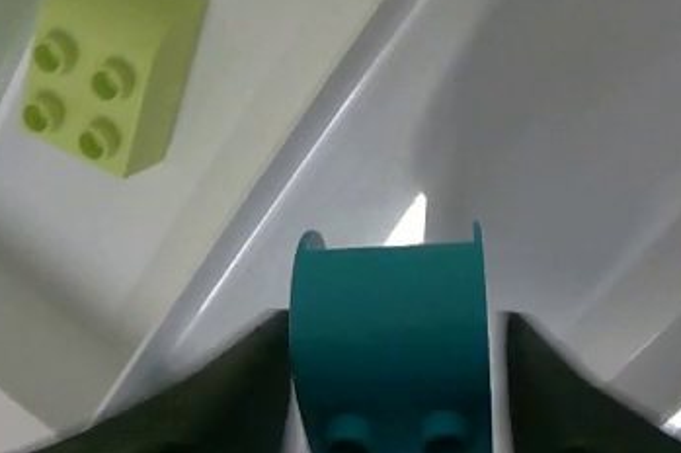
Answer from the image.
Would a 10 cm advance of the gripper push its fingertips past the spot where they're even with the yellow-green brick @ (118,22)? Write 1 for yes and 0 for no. 1
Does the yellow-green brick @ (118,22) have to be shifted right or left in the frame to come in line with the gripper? Right
